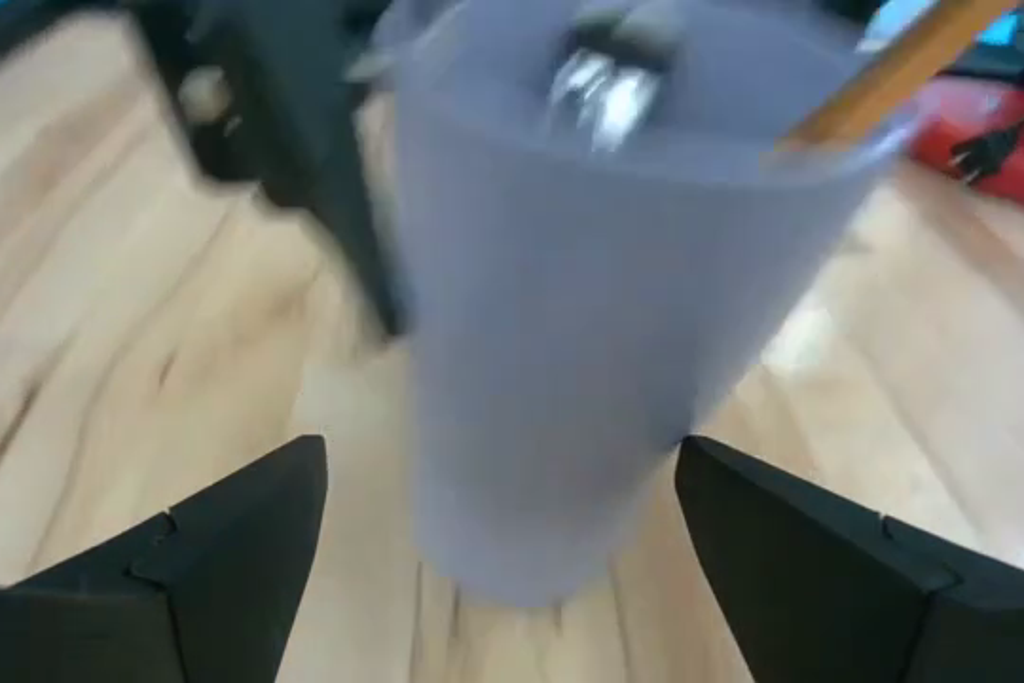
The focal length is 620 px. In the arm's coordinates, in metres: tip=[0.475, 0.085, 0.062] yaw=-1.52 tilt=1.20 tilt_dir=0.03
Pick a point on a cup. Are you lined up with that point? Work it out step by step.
Cup: at (596, 325)
Where the gripper would land, going straight down: (515, 454)
Error right in the image ≈ 0.008 m
Error up in the image ≈ -0.001 m
Image right, in the arm's axes = (cos(yaw), sin(yaw)) = (cos(-1.52), sin(-1.52)) = (0.051, -0.999)
Image up, in the arm's axes = (-sin(yaw), cos(yaw)) = (0.999, 0.051)
Move = error right × image right + error up × image up = 0.008 × (0.051, -0.999) + (-0.001) × (0.999, 0.051) = (-0.001, -0.008) m
Goal = tip + move = (0.475, 0.085) + (-0.001, -0.008) = (0.474, 0.077) m
Length of the move = √((-0.001)² + (-0.008)²) = 0.008 m
Lined up (within 0.02 m)? 0.008 < 0.02, so yes
